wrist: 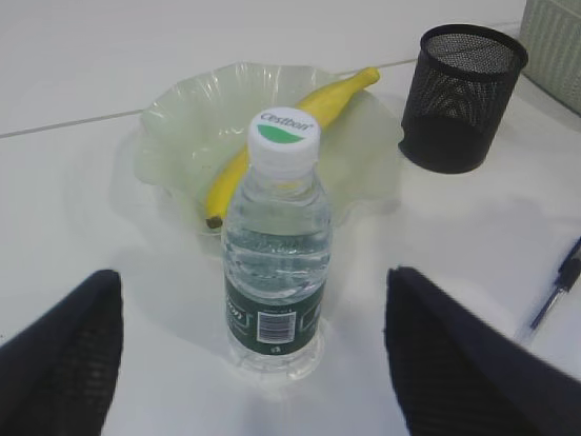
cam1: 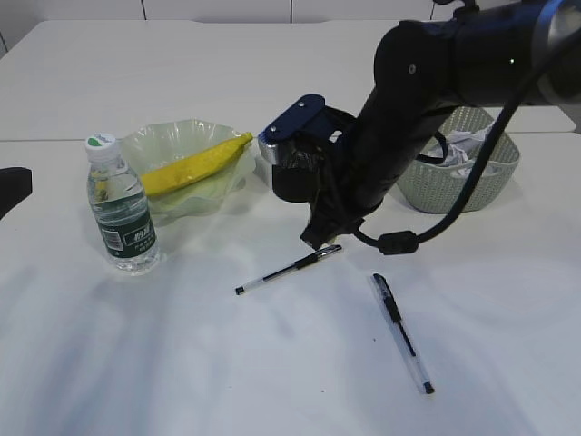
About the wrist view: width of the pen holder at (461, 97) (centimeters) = 7.7
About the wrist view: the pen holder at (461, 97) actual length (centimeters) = 13.0
